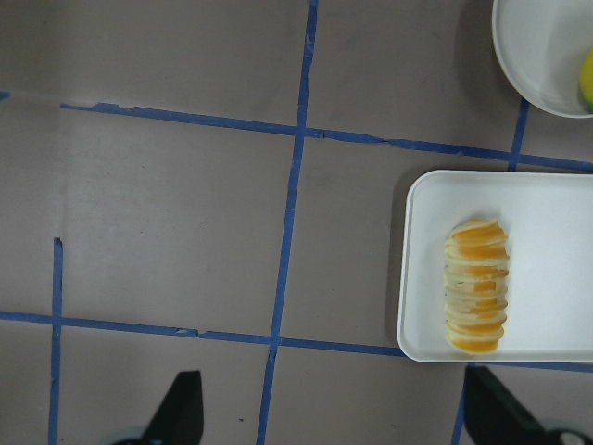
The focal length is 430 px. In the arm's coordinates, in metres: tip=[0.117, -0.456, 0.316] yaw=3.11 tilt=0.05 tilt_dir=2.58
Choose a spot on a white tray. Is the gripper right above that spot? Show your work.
White tray: pixel (544, 209)
Spot straight below the gripper: (298, 241)
Gap right in the picture: about 0.280 m
Gap up in the picture: about 0.030 m
Picture right, in the arm's axes = (cos(yaw), sin(yaw)) = (cos(3.11), sin(3.11)) = (-1.000, 0.032)
Picture up, in the arm's axes = (-sin(yaw), cos(yaw)) = (-0.032, -1.000)
Move = gap right * picture right + gap up * picture up = 0.280 * (-1.000, 0.032) + 0.030 * (-0.032, -1.000) = (-0.281, -0.021) m
Goal = tip + move = (0.117, -0.456) + (-0.281, -0.021) = (-0.164, -0.477) m
Distance to move = sqrt((-0.281)^2 + (-0.021)^2) = 0.282 m
Lined up (within 0.02 m)? 0.282 >= 0.02, so no
